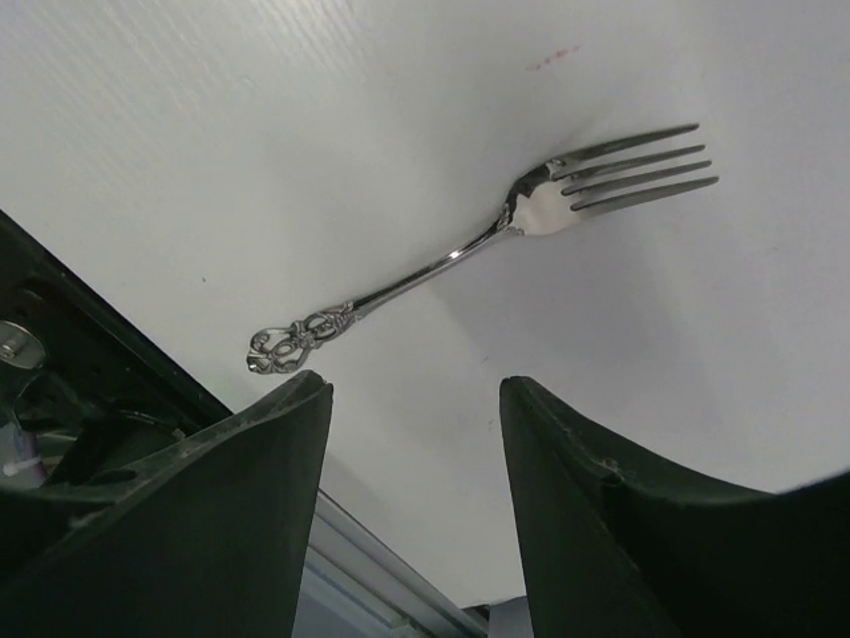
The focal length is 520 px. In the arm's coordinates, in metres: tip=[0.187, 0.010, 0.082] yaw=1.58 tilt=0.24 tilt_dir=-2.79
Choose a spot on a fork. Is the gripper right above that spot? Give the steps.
Fork: at (559, 193)
Spot straight below the gripper: (430, 255)
Gap right in the image ≈ 0.046 m
Gap up in the image ≈ 0.028 m
Image right, in the arm's axes = (cos(yaw), sin(yaw)) = (cos(1.58), sin(1.58)) = (-0.009, 1.000)
Image up, in the arm's axes = (-sin(yaw), cos(yaw)) = (-1.000, -0.009)
Move = gap right × image right + gap up × image up = 0.046 × (-0.009, 1.000) + 0.028 × (-1.000, -0.009) = (-0.028, 0.046) m
Target = tip + move = (0.187, 0.010) + (-0.028, 0.046) = (0.159, 0.056) m
Distance to move = √((-0.028)² + 0.046²) = 0.054 m
Lined up (within 0.02 m)? 0.054 ≥ 0.02, so no
